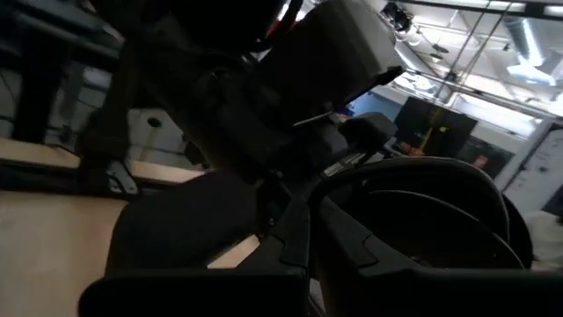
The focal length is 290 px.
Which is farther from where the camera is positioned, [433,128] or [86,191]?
[433,128]

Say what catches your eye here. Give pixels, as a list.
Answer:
- cord (332,182)

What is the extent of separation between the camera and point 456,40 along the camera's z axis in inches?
163.82

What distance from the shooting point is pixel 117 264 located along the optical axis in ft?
0.212

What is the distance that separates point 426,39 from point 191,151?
16.993 feet

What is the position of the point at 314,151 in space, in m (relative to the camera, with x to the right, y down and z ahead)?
(0.014, -0.004, 0.135)

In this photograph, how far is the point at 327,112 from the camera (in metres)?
0.124

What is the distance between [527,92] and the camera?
3.873 m

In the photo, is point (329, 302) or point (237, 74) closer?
point (329, 302)

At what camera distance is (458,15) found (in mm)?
3945

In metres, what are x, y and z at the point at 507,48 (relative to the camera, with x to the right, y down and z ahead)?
(2.964, -1.471, 3.756)

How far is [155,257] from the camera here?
0.216 ft

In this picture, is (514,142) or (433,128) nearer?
(433,128)

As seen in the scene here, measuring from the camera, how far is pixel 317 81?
0.116m

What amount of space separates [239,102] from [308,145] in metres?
0.038

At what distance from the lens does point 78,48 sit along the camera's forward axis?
758 mm

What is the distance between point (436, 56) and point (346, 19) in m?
5.176

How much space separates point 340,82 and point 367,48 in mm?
15
